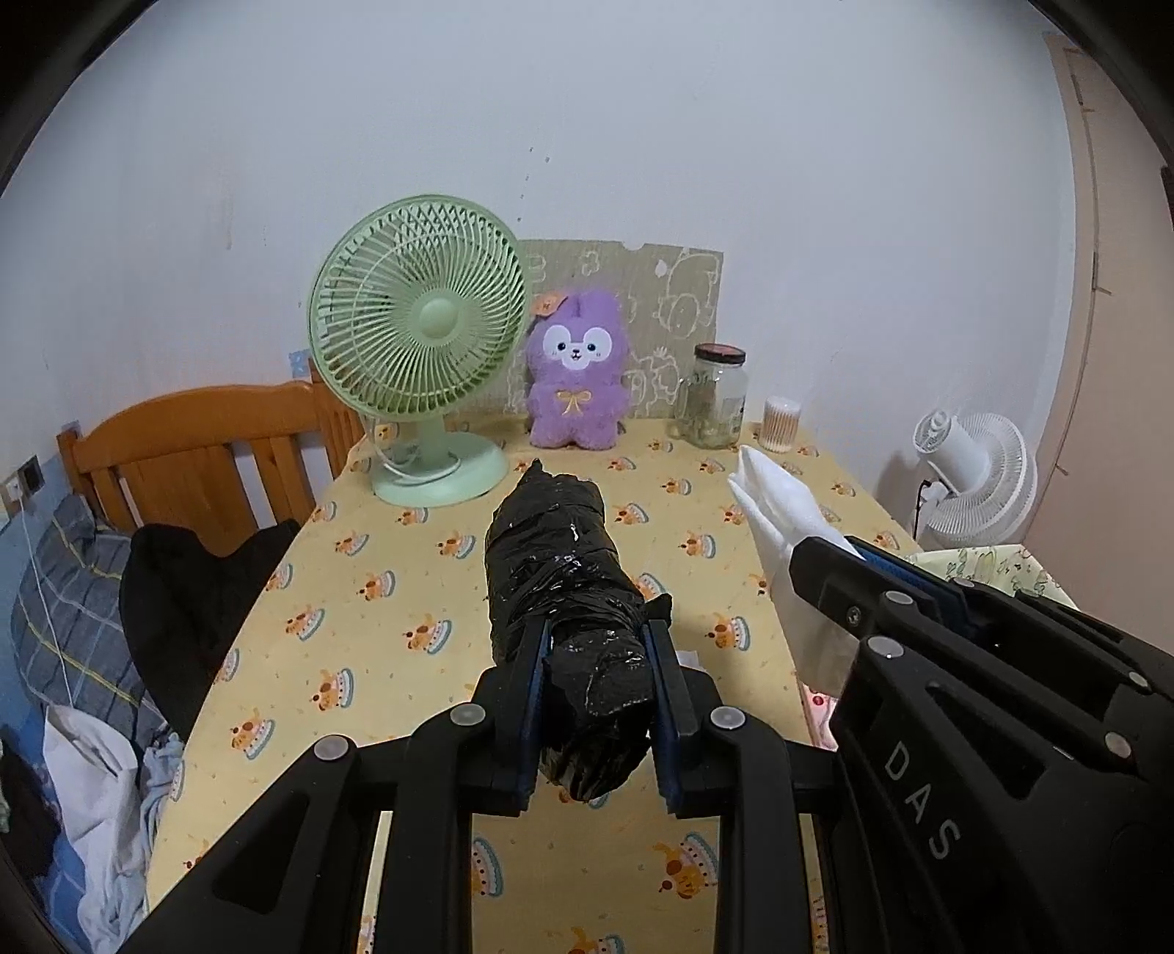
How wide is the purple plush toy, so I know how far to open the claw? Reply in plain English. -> About 12.4 cm.
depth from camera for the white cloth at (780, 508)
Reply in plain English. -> 14.9 cm, roughly.
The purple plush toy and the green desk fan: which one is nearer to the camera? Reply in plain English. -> The green desk fan, by the look of it.
